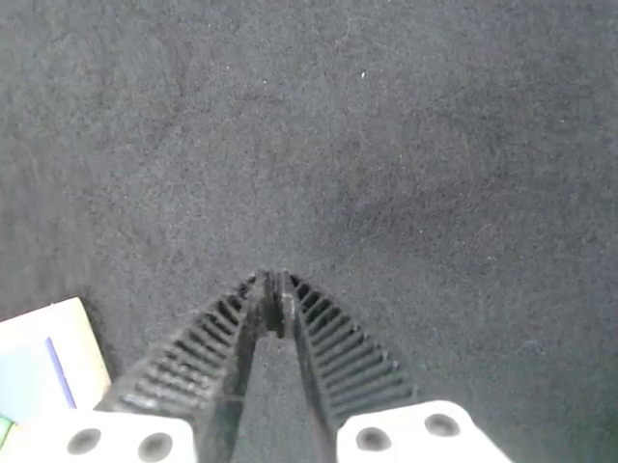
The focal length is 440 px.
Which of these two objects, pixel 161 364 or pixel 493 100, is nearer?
pixel 161 364

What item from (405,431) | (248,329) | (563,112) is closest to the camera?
(405,431)

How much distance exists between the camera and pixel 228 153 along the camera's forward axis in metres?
0.157

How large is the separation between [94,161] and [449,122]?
0.127 m

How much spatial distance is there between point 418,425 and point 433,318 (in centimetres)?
8.2

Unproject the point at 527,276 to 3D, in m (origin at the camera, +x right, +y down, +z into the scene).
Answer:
(0.077, 0.018, 0.150)

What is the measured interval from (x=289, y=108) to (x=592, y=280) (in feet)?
0.390

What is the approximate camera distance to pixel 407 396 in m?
0.084

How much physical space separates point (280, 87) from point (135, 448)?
121 mm

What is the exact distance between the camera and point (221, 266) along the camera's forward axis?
0.158 metres

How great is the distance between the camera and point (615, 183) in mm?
147

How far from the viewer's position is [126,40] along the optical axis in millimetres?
158

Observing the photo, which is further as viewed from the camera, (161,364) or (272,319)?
(272,319)

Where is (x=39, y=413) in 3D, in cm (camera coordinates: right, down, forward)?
(-9.5, 6.8, 15.7)

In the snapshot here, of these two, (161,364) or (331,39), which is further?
(331,39)

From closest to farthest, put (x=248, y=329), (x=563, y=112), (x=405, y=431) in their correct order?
(x=405, y=431) → (x=248, y=329) → (x=563, y=112)

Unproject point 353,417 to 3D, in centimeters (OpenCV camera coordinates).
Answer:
(0.9, 3.3, 7.6)

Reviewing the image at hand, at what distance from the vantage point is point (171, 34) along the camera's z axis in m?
0.157

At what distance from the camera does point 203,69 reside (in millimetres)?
157

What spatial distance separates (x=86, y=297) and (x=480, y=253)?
5.61 inches

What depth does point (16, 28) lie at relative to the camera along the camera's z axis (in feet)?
0.528

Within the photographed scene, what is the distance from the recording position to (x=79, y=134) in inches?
6.33

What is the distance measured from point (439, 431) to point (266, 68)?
0.412 ft
